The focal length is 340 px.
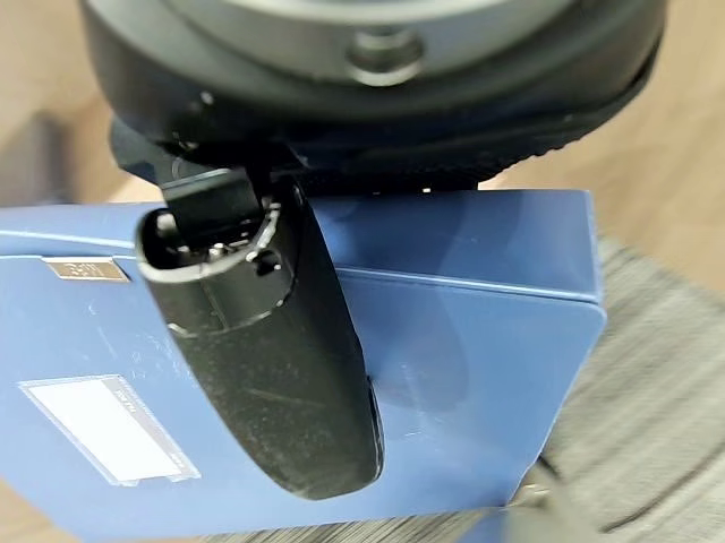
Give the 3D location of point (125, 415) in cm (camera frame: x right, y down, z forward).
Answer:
(-10.6, 6.0, 15.4)

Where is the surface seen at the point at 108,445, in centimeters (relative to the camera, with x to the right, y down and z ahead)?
(-12.5, 8.1, 17.0)

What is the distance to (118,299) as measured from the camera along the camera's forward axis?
11.2 centimetres

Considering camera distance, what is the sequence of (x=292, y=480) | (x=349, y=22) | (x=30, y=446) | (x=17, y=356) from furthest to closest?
(x=30, y=446), (x=17, y=356), (x=292, y=480), (x=349, y=22)

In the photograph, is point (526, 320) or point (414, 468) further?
point (414, 468)

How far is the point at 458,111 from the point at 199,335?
56 mm

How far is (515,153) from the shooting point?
61 millimetres

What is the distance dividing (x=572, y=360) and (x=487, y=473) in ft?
0.27

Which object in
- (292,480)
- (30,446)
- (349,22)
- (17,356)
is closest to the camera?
(349,22)

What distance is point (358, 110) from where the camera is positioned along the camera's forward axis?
0.05 meters

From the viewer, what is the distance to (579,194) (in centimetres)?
11.3

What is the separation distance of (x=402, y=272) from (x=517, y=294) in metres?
0.03

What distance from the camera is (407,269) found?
0.09 meters

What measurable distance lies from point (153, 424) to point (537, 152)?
0.595ft

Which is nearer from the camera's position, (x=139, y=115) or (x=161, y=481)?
(x=139, y=115)

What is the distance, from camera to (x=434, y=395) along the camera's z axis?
125 mm

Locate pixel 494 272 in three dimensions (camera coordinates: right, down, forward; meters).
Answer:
(0.037, -0.003, 0.094)

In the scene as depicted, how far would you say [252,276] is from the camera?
5.6cm

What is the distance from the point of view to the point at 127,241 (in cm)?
9.9

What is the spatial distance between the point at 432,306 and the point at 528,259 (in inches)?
1.17

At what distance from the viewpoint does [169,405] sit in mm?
146

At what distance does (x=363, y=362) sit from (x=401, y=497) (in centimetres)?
13.8

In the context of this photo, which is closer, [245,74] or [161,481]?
[245,74]
